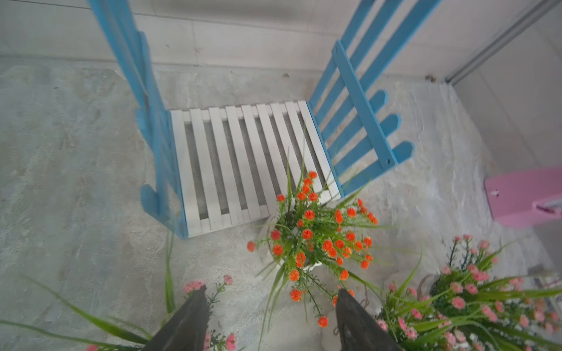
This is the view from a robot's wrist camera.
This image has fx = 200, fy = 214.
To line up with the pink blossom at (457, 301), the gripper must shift right.
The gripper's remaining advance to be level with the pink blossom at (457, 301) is 95 millimeters.
